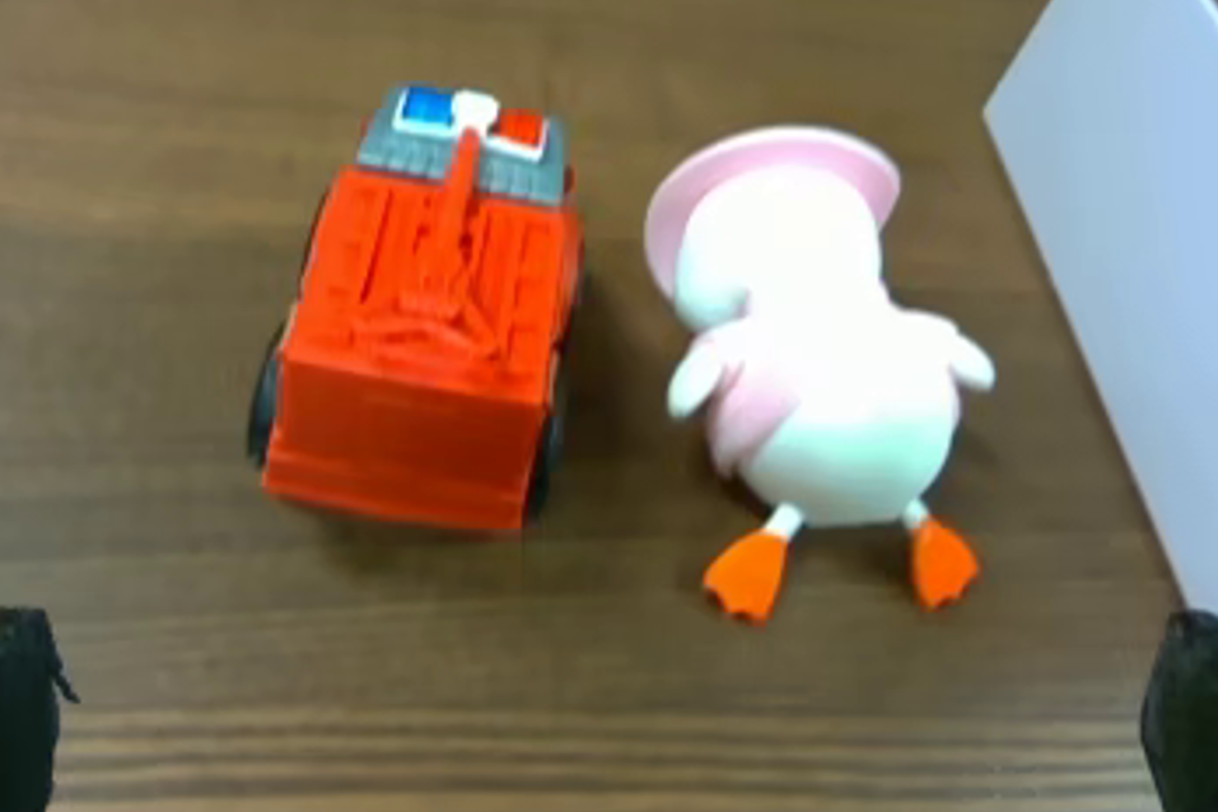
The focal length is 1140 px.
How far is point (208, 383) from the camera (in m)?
0.25
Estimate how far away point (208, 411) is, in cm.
24.9
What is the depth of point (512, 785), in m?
0.21
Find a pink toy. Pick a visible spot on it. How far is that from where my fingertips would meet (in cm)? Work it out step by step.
Where the fingertips would meet: at (595, 667), depth ~ 9.5 cm
Pink toy: at (820, 369), depth ~ 23.9 cm
Forward = object depth - fingertip depth = 23.9 - 9.5 = 14.4 cm
Right of the fingertips ~ 4.6 cm
Down from the fingertips ~ -1.2 cm
Straight-line distance = sqrt(forward**2 + right**2 + down**2) = sqrt(14.4**2 + 4.6**2 + (-1.2)**2) = 15.2 cm
